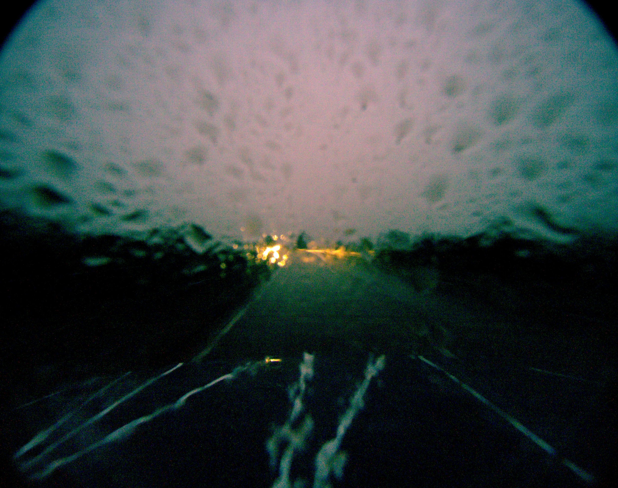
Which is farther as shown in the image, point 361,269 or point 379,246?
point 379,246

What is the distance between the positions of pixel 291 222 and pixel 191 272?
5519 mm

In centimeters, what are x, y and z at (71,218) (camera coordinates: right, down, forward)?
(-1829, -214, 1666)

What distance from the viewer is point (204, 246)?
74.1 metres

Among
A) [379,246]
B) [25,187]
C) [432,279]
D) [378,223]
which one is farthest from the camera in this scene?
[379,246]

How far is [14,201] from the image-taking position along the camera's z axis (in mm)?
13922

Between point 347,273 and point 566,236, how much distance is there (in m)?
26.7

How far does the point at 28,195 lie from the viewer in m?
14.4

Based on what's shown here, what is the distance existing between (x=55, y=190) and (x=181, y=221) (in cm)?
5039

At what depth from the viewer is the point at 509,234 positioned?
1061 inches

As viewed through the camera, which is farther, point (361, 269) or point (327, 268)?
point (327, 268)

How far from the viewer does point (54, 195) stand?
15.2 meters

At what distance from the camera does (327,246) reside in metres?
44.4

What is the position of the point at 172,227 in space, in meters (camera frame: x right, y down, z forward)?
(-39.22, -5.48, 61.74)

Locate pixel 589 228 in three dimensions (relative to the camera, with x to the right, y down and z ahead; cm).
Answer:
(2746, -180, 2133)

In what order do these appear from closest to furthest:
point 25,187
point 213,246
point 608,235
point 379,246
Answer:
point 25,187, point 608,235, point 379,246, point 213,246

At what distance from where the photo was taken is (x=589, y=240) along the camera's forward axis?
21284 millimetres

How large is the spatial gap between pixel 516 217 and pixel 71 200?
4582 cm

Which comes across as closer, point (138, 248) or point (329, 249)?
point (138, 248)

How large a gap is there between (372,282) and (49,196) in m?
23.3

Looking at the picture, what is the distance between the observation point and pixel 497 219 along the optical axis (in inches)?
1115

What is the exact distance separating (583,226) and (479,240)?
8.99 m

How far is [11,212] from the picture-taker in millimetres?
14406
